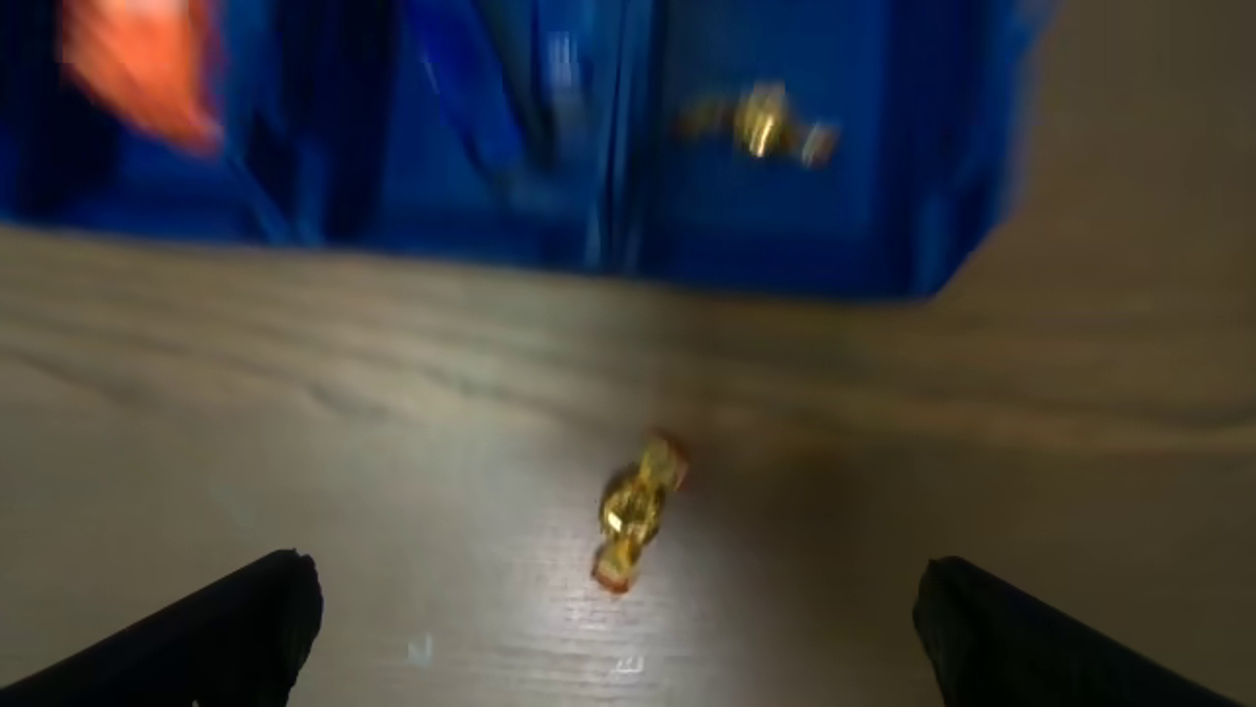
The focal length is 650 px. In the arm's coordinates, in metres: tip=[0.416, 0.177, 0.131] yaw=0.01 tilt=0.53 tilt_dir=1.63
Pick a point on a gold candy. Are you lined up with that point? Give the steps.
Gold candy: pixel (648, 482)
Spot straight below the gripper: (637, 457)
Error right in the picture ~ 0.005 m
Error up in the picture ~ -0.009 m
Picture right, in the arm's axes = (cos(yaw), sin(yaw)) = (cos(0.01), sin(0.01)) = (1.000, 0.010)
Picture up, in the arm's axes = (-sin(yaw), cos(yaw)) = (-0.010, 1.000)
Move = error right * picture right + error up * picture up = 0.005 * (1.000, 0.010) + (-0.009) * (-0.010, 1.000) = (0.005, -0.009) m
Target = tip + move = (0.416, 0.177) + (0.005, -0.009) = (0.421, 0.168) m
Distance to move = sqrt(0.005**2 + (-0.009)**2) = 0.010 m
Lined up (within 0.02 m)? 0.010 < 0.02, so yes
